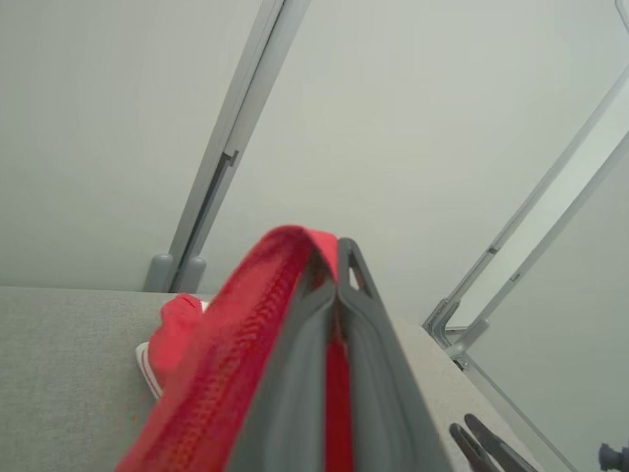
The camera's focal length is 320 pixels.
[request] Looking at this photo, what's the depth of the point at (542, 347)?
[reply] 40.0 in.
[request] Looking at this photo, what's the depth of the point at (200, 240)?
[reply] 27.3 in.
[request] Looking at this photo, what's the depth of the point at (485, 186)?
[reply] 37.1 in.
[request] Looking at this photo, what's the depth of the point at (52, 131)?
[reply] 19.4 in.
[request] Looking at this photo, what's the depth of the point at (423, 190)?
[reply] 33.7 in.
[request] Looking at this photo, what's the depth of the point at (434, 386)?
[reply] 19.2 in.
